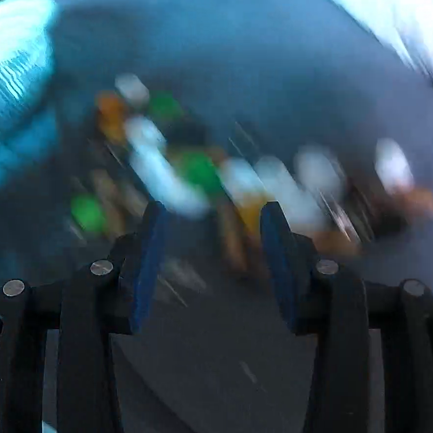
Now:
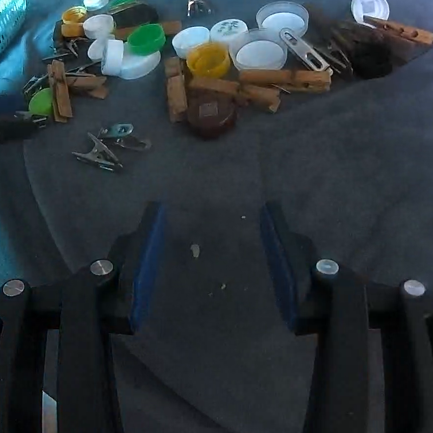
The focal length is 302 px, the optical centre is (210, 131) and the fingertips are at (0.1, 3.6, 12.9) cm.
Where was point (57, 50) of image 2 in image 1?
[97, 148]
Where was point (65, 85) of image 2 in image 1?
[115, 205]
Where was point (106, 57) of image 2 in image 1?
[155, 181]
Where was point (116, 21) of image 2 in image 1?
[165, 137]
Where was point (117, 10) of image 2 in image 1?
[164, 120]
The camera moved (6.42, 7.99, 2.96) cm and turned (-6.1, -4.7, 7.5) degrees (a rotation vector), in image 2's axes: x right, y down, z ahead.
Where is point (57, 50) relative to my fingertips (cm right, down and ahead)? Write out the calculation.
Match in image 1: (97, 148)
Lens distortion: too large to triangulate
Depth ≈ 27.3 cm
Right of the camera ≈ -15.8 cm
Down from the camera ≈ -8.3 cm
From the fingertips = (right, down, depth) - fingertips = (-15.8, -8.3, 27.3) - (0.1, 3.6, 12.9) = (-15.9, -11.9, 14.4) cm
Would closing now pinch that exact spot? no
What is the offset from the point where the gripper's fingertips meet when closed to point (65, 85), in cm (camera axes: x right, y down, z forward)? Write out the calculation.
Match in image 1: (115, 205)
Lens distortion: too large to triangulate
Depth ≈ 22.7 cm
Right of the camera ≈ -12.0 cm
Down from the camera ≈ -3.8 cm
From the fingertips = (right, down, depth) - fingertips = (-12.0, -3.8, 22.7) - (0.1, 3.6, 12.9) = (-12.1, -7.4, 9.8) cm
Would closing now pinch that exact spot? no
